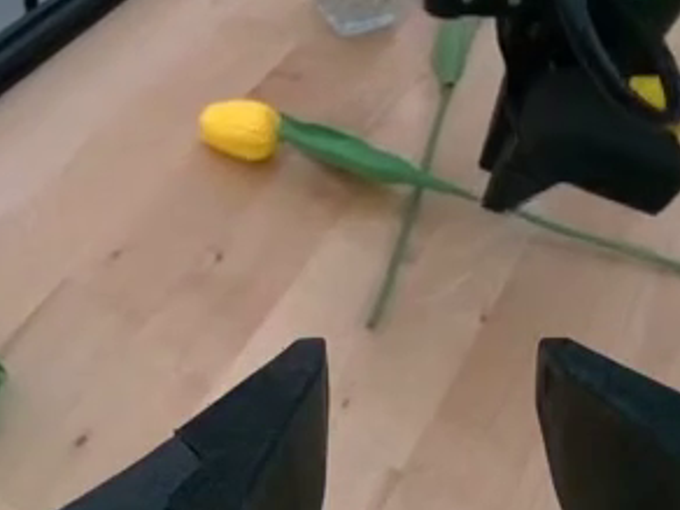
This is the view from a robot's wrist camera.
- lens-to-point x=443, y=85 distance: 47.7 cm.
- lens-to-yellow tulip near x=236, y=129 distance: 40.8 cm.
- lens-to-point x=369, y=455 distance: 33.9 cm.
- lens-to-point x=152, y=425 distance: 33.8 cm.
